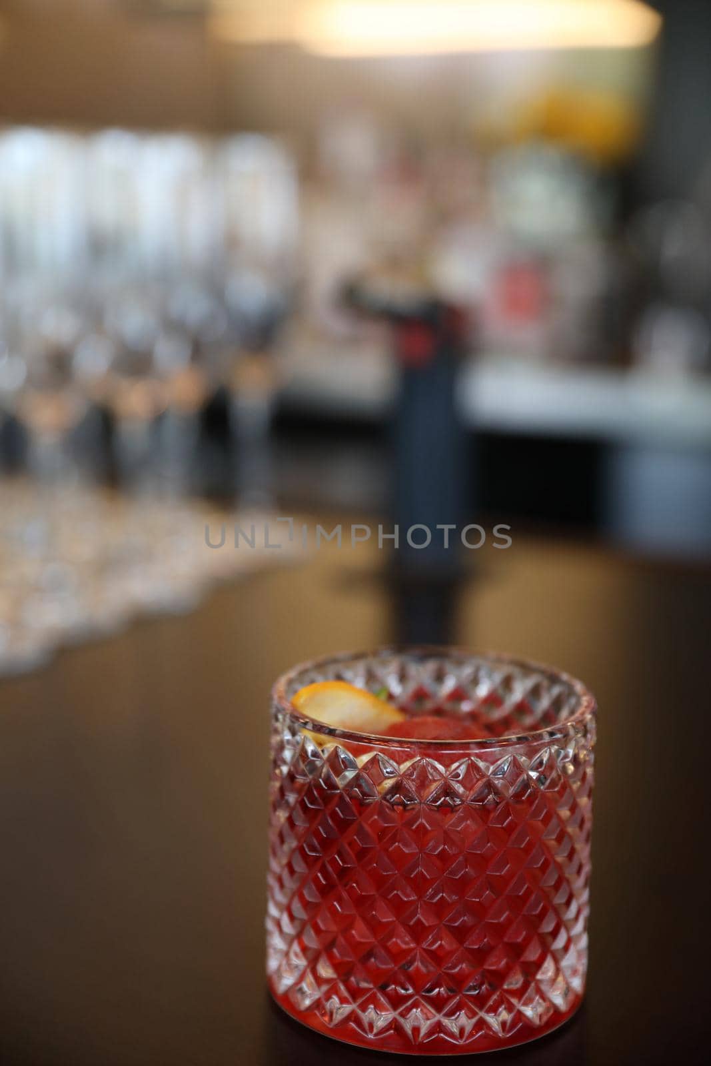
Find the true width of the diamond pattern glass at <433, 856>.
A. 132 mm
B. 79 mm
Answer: B.
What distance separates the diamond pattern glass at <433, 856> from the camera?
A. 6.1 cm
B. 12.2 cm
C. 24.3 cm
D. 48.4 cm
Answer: D.
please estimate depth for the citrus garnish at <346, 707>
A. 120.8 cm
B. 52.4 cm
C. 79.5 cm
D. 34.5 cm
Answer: B.
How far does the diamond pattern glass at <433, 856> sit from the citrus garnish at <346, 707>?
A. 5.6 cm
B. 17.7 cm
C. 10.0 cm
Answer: A.
